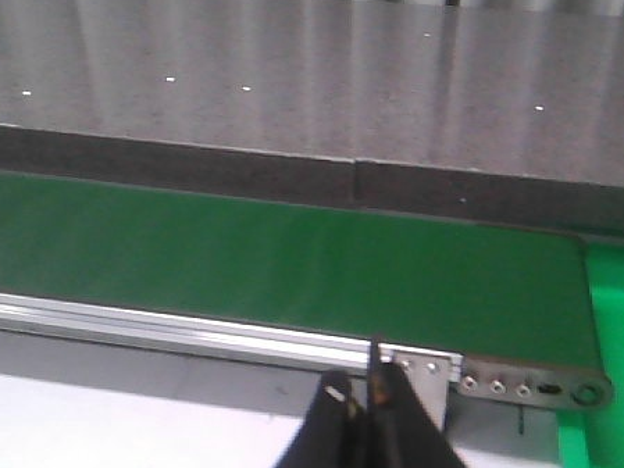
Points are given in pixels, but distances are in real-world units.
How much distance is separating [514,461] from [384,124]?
328mm

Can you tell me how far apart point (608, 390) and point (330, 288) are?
0.564ft

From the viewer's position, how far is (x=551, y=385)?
14.42 inches

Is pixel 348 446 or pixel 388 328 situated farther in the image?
pixel 388 328

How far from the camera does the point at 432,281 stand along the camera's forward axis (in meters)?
0.44

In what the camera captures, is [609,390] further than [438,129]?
No

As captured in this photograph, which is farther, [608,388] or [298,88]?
[298,88]

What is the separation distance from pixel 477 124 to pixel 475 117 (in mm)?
18

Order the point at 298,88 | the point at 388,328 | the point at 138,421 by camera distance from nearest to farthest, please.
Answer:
1. the point at 388,328
2. the point at 138,421
3. the point at 298,88

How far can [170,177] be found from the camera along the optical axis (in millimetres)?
596

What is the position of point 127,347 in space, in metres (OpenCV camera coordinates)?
(-0.130, 0.081, 0.495)

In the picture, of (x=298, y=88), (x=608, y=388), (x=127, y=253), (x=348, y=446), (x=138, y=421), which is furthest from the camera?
(x=298, y=88)

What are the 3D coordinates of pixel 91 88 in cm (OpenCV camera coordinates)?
(-22.1, -14.6, 70.4)

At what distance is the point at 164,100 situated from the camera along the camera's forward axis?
672 millimetres

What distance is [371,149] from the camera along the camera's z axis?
1.867ft

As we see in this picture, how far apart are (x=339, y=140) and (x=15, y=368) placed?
300 millimetres

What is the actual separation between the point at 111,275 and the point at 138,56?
43.5 cm

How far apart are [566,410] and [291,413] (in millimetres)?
167

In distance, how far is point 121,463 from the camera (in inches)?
15.99

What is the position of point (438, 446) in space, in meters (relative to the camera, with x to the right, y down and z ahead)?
(0.016, 0.027, 0.086)

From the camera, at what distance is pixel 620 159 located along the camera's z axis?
0.55m

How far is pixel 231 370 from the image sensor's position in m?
0.47

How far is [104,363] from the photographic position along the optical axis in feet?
1.58
